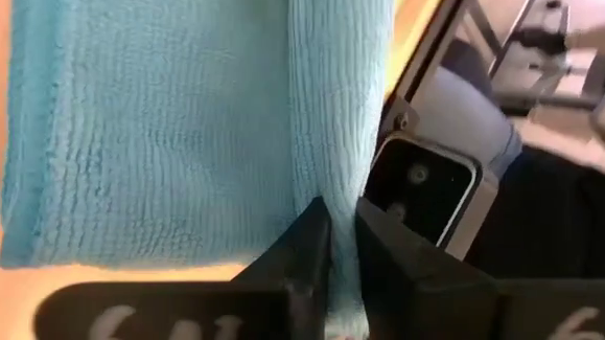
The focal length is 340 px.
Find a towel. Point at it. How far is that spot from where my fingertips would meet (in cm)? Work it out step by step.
Where the fingertips would meet: pixel (337, 214), depth ≈ 11.0 cm
Towel: pixel (179, 100), depth ≈ 10.5 cm
Ahead = object depth - fingertip depth = 10.5 - 11.0 = -0.5 cm
Right of the fingertips ≈ -4.9 cm
Down from the fingertips ≈ -3.6 cm
Total distance = √(ahead² + right² + down²) = √((-0.5)² + (-4.9)² + (-3.6)²) = 6.1 cm
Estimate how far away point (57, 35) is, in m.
0.085
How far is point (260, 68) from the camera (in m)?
0.115
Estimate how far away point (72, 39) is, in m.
0.087
